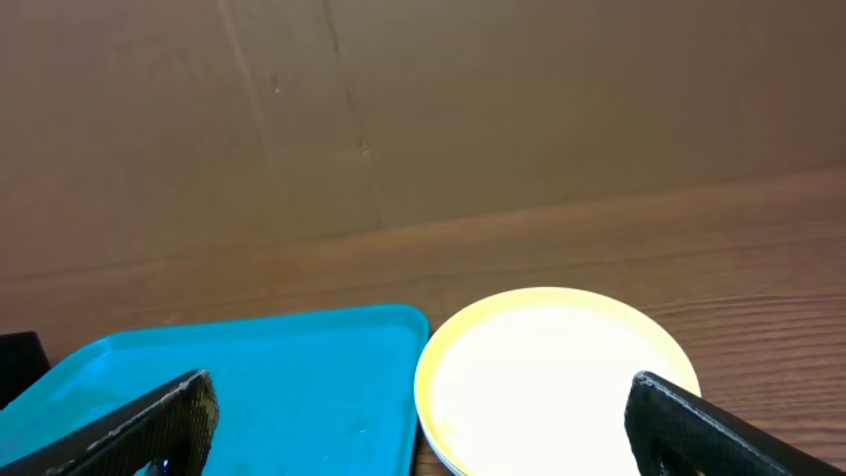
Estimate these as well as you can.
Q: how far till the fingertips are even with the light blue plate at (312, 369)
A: about 23cm
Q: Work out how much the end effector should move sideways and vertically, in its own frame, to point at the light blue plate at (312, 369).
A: left: 10cm, then down: 20cm
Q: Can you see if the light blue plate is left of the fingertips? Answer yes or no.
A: yes
